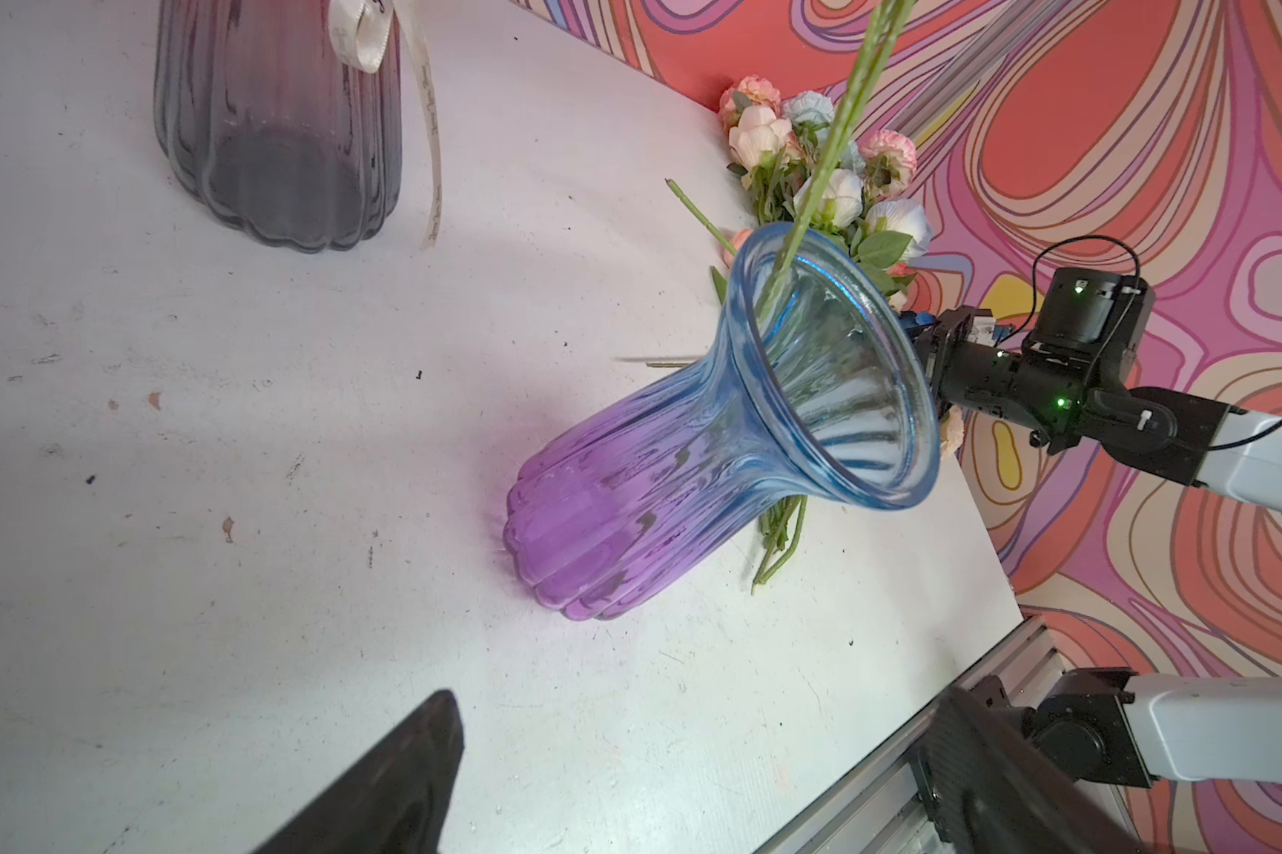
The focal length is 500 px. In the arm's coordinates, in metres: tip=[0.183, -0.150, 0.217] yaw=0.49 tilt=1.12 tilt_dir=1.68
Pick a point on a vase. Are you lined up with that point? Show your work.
Vase: pixel (645, 486)
Spot straight below the gripper: (424, 739)
Offset right in the picture ≈ 0.035 m
Offset up in the picture ≈ 0.085 m
Picture right, in the arm's axes = (cos(yaw), sin(yaw)) = (cos(0.49), sin(0.49)) = (0.882, 0.471)
Picture up, in the arm's axes = (-sin(yaw), cos(yaw)) = (-0.471, 0.882)
Move = offset right · picture right + offset up · picture up = 0.035 · (0.882, 0.471) + 0.085 · (-0.471, 0.882) = (-0.009, 0.091) m
New position = tip + move = (0.183, -0.150) + (-0.009, 0.091) = (0.174, -0.059) m
Distance to move = √((-0.009)² + 0.091²) = 0.091 m
Lined up (within 0.02 m)? 0.091 ≥ 0.02, so no
